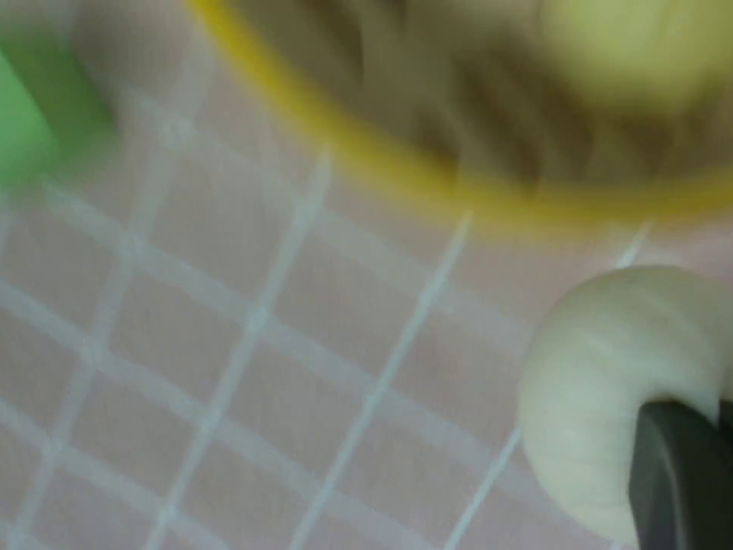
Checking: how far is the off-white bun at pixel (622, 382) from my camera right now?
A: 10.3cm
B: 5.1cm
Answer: A
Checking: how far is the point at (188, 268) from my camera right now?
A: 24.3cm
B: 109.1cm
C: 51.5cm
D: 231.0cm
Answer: A
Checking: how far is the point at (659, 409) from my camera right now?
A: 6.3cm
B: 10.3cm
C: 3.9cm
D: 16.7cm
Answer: B
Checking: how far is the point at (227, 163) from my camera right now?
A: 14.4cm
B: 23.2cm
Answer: B
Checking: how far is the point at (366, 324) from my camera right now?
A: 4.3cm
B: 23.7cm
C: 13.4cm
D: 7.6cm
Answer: B
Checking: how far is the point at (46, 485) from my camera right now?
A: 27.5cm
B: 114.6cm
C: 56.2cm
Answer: A
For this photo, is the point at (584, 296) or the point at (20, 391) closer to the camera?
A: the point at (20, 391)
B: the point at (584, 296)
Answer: B
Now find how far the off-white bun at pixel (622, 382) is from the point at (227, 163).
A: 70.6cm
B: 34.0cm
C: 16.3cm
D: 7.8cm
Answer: C
